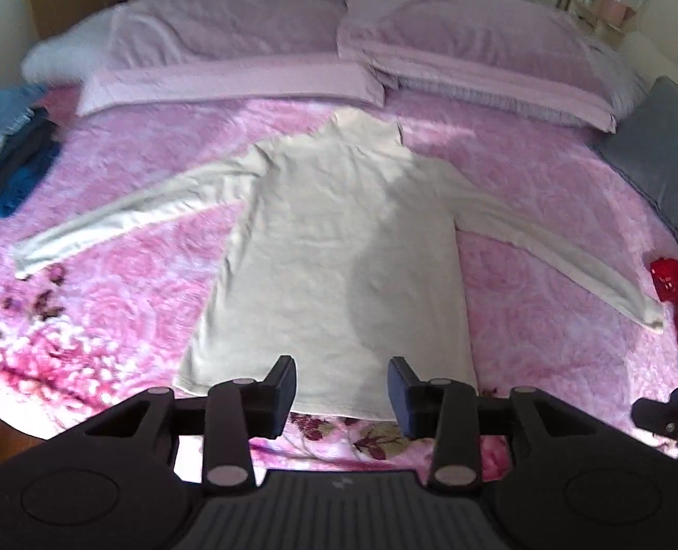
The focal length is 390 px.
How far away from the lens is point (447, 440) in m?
0.07

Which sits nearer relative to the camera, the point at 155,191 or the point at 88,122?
the point at 155,191

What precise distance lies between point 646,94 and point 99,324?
1534 mm

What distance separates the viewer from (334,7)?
863 mm

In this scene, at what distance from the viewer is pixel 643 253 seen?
656 millimetres

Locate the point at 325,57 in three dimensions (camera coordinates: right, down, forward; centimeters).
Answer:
(-3.1, -49.0, 76.9)

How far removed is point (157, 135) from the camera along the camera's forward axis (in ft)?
2.46

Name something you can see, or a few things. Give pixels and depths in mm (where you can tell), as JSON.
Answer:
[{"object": "grey cushion", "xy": [677, 173]}, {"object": "bed", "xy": [532, 172], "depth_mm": 770}]

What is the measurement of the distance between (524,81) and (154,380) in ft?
3.26

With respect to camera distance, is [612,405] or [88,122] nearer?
[612,405]

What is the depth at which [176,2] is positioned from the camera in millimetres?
818

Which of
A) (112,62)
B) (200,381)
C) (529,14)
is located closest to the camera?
(200,381)

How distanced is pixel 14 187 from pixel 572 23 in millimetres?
1528

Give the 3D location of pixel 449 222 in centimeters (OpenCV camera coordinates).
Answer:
(18.8, -8.9, 63.5)

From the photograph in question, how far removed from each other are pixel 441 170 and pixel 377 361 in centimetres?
43.6

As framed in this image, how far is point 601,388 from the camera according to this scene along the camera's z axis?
0.47m

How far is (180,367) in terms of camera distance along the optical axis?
45.0 cm

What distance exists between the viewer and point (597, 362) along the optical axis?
0.50 meters
